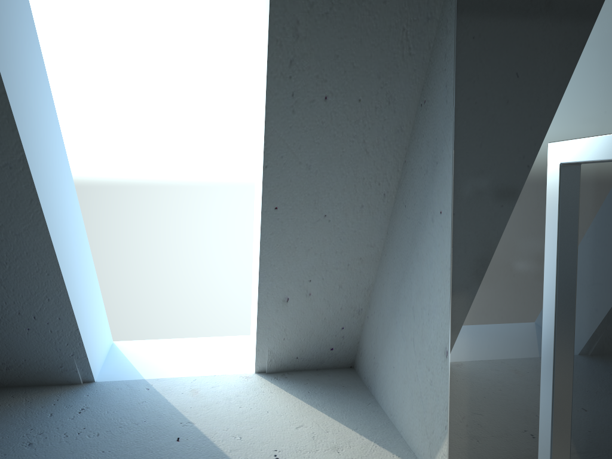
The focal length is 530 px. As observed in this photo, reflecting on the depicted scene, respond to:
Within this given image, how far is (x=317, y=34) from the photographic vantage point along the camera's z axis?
4.45 ft

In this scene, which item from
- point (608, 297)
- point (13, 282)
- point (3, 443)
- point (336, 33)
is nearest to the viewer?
point (608, 297)

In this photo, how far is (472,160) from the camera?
120 cm

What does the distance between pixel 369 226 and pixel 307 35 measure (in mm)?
706

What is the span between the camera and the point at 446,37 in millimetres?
1327

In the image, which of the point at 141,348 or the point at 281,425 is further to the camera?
the point at 141,348

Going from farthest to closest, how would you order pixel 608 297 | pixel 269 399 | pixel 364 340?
pixel 364 340
pixel 269 399
pixel 608 297

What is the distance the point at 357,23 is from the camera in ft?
4.43

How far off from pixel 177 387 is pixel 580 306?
1.70 meters

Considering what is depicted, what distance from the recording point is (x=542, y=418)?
724mm

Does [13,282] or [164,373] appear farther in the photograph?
[164,373]

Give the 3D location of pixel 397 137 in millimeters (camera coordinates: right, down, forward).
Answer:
(276, -276, 1593)

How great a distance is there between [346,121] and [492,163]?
536 millimetres

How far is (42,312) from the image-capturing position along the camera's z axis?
1.90 metres

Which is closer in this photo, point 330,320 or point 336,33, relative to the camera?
point 336,33

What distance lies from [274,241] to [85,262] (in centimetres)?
81

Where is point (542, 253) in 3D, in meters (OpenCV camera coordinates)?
(0.42, 0.04, 0.94)

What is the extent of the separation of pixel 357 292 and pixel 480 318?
0.89 metres

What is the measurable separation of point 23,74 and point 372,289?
53.4 inches

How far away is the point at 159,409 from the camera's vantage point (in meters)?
1.93

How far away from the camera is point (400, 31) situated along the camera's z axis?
4.52ft

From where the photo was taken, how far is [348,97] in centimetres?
148

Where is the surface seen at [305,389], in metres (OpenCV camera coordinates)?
(0.00, 0.64, 2.12)
